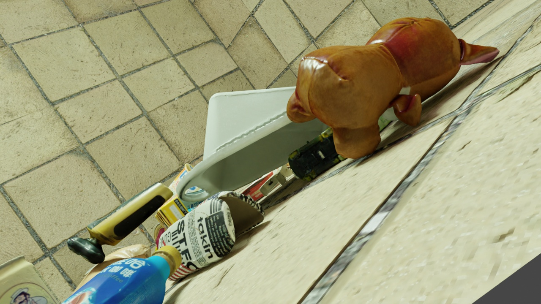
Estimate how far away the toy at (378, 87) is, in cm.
41.2
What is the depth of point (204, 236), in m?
0.419
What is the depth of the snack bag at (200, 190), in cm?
71.3
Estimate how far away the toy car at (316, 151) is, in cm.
48.4
